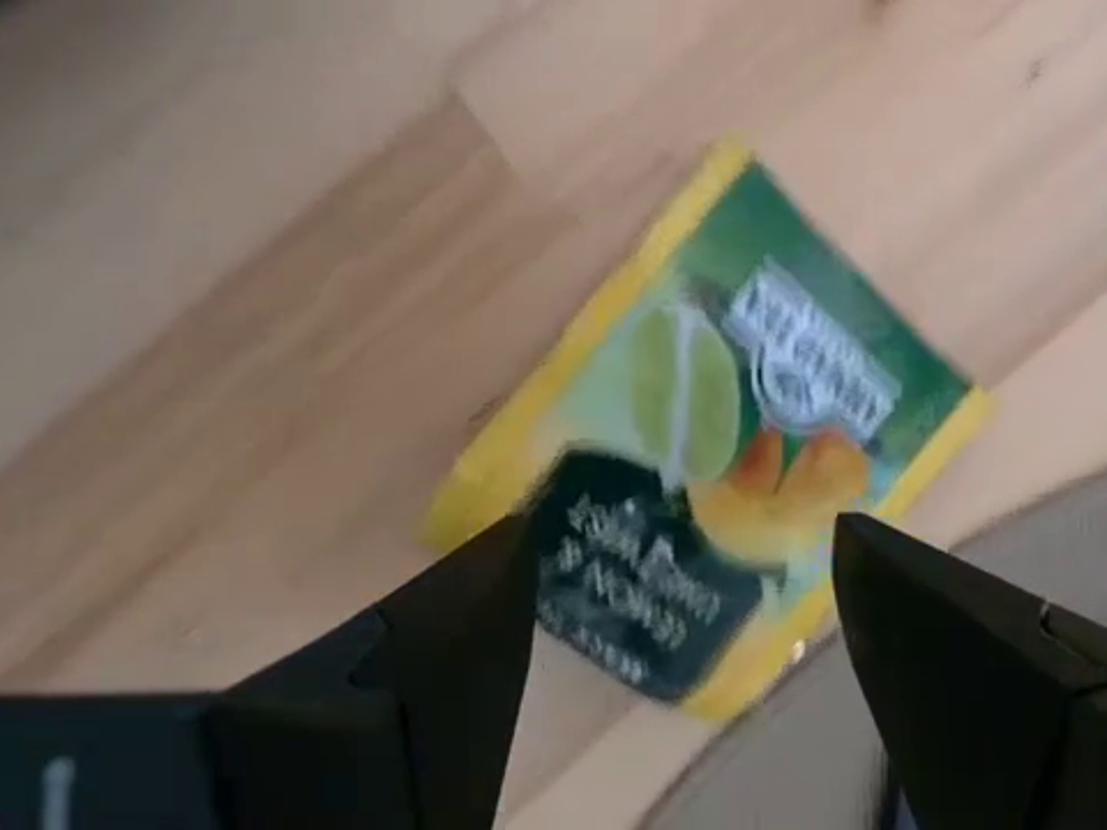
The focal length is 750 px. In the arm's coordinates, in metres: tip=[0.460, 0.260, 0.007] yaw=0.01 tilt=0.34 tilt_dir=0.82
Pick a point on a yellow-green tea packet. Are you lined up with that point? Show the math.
Yellow-green tea packet: pixel (709, 439)
Going straight down, the gripper lands at: (673, 536)
Offset right in the image ≈ 0.006 m
Offset up in the image ≈ 0.015 m
Image right, in the arm's axes = (cos(yaw), sin(yaw)) = (cos(0.01), sin(0.01)) = (1.000, 0.010)
Image up, in the arm's axes = (-sin(yaw), cos(yaw)) = (-0.010, 1.000)
Move = offset right · image right + offset up · image up = 0.006 · (1.000, 0.010) + 0.015 · (-0.010, 1.000) = (0.006, 0.015) m
Target = tip + move = (0.460, 0.260) + (0.006, 0.015) = (0.466, 0.275) m
Length of the move = √(0.006² + 0.015²) = 0.016 m
Lined up (within 0.02 m)? 0.016 < 0.02, so yes
